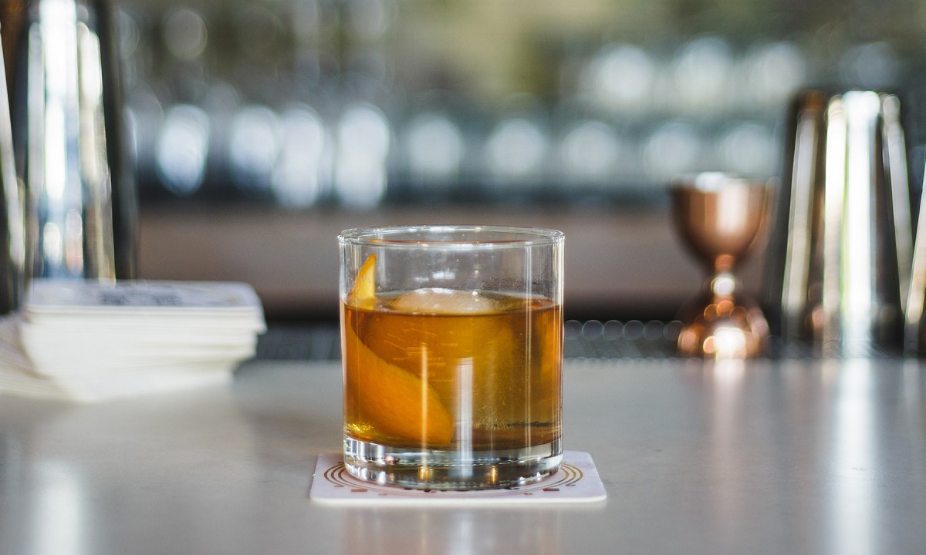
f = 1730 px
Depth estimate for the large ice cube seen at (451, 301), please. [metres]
Approximately 0.627 m.
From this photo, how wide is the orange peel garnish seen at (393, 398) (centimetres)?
It measures about 2.7 cm.
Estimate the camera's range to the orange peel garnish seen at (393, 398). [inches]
It's about 24.6 in away.
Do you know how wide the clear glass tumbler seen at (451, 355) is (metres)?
My estimate is 0.080 m.
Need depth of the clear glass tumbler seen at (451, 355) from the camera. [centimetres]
The clear glass tumbler seen at (451, 355) sits about 62.2 cm away.
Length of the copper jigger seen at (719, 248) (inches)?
Roughly 4.2 in.
